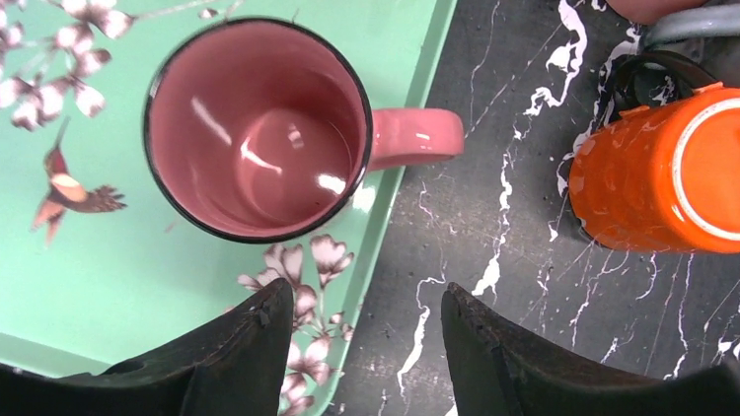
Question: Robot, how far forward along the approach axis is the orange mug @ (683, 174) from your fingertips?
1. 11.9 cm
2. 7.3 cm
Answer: 2.

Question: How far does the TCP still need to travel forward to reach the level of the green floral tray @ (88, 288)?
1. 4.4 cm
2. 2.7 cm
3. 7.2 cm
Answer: 3.

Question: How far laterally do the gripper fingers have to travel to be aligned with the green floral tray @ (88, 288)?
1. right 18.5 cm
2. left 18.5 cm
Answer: 2.

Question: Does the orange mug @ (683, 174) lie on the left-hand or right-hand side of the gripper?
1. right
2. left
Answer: 1.

